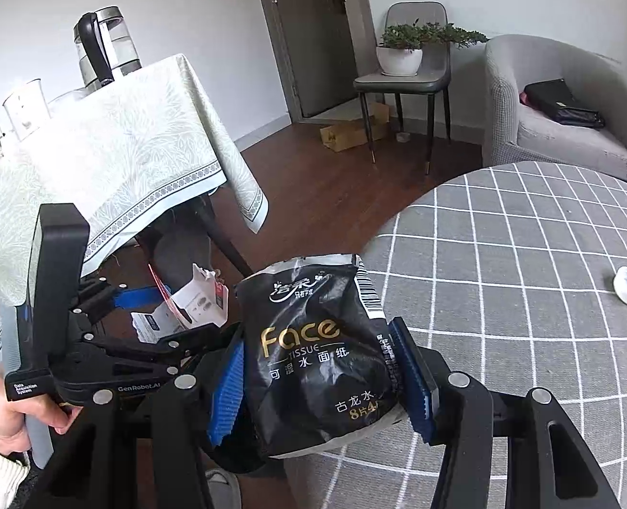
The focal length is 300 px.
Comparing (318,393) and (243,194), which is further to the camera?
(243,194)

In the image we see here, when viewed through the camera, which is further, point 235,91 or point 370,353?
point 235,91

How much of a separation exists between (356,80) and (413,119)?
54.2 centimetres

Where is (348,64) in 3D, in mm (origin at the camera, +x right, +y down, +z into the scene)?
(321, -1778, 2336)

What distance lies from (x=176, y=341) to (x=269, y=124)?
7.308 ft

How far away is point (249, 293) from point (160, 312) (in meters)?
0.189

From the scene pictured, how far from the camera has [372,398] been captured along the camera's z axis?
8.6 cm

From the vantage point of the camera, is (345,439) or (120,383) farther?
(120,383)

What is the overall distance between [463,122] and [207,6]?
177.3 centimetres

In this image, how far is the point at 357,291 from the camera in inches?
4.26

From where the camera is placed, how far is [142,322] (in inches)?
9.21

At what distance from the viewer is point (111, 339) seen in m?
0.153

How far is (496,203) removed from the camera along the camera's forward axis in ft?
0.746

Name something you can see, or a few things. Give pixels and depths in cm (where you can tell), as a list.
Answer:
- kettle (103, 47)
- black tissue wrapper (323, 356): 9.5 cm
- grey checked cloth (538, 288): 15.6 cm
- package (196, 301): 25.7 cm

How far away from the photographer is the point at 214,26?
1.439 metres

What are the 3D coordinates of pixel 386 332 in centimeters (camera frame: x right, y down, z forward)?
(2.6, 2.8, 10.1)

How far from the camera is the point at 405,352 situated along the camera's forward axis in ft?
0.296

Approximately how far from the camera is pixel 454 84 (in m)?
1.244
